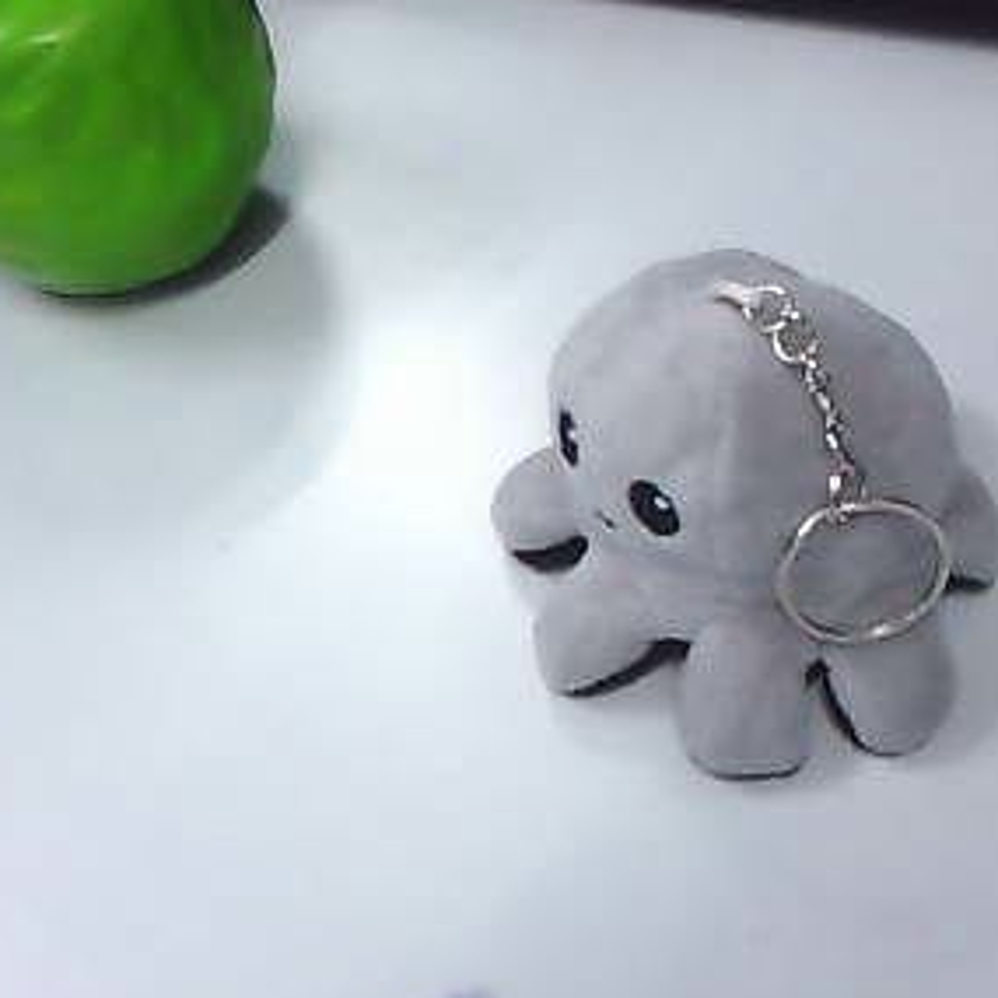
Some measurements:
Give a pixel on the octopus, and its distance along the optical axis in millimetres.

x=740, y=506, 225 millimetres

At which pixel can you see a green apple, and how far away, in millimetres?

x=71, y=89, 299 millimetres

